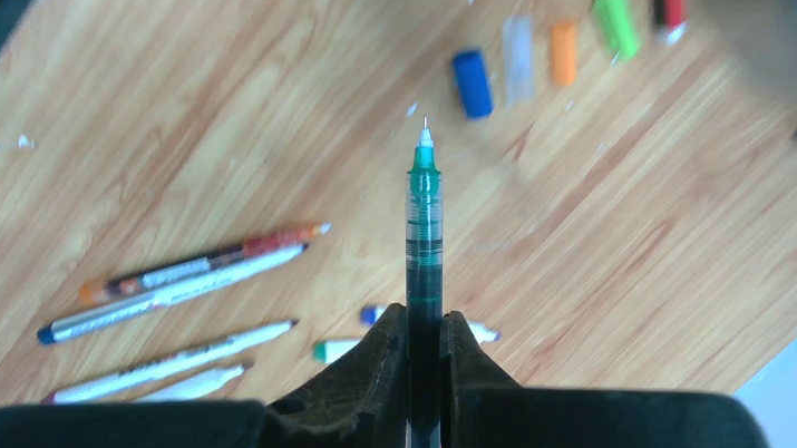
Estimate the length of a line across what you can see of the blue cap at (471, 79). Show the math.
True span: about 3.2 cm
Edge pixels: (465, 52), (480, 117)
Span in the image = sqrt((480 - 465)^2 + (117 - 52)^2) = 67 px
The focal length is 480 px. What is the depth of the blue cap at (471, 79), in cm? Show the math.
Distance from the camera = focal length * true span / span in the image = 480 * 3.2 / 67 = 22.9 cm
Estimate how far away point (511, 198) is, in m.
0.298
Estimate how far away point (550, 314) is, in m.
0.373
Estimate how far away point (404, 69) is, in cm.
23.1
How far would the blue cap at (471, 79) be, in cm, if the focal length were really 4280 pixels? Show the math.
Distance from the camera = focal length * true span / span in the image = 4280 * 3.2 / 67 = 204.4 cm
